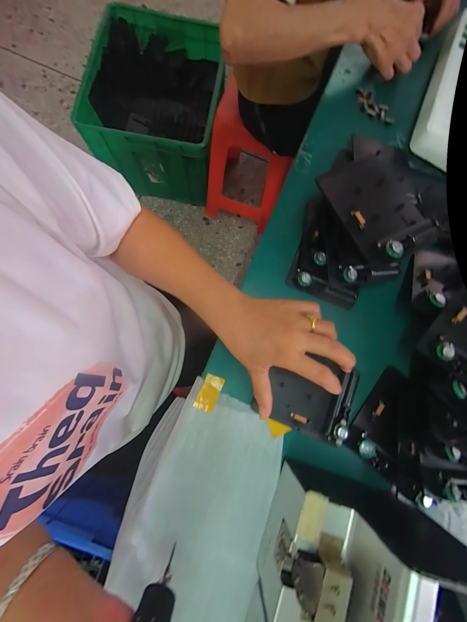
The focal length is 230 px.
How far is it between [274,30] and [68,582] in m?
0.761

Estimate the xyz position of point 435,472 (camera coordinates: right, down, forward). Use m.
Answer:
(0.252, 0.202, 0.287)

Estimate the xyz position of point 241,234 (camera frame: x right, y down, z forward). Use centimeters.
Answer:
(4.1, -37.5, 112.3)

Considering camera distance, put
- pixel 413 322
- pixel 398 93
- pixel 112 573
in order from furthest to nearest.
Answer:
pixel 398 93, pixel 413 322, pixel 112 573

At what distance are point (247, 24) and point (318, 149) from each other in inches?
8.47

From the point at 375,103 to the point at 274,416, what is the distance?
56.9 centimetres

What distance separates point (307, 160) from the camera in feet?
1.299

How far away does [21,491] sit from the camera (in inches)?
6.78

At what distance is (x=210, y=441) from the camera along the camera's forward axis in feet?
1.020

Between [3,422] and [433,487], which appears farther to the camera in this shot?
[433,487]

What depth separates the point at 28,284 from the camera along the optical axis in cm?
15.6

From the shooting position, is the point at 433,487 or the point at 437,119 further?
the point at 437,119

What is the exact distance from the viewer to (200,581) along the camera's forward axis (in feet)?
0.910

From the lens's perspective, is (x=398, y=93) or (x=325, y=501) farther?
(x=398, y=93)

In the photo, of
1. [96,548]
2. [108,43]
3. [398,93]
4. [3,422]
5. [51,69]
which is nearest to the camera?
[3,422]

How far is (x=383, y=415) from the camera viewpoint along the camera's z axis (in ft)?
1.051

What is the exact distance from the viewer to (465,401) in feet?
0.926

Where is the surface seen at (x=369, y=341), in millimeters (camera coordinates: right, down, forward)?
(218, 49, 365)

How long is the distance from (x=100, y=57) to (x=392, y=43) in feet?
3.573

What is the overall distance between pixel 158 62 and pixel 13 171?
124.5 centimetres

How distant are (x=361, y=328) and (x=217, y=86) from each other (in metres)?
1.040

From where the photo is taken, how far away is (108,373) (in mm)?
227

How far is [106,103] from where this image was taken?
3.429 ft
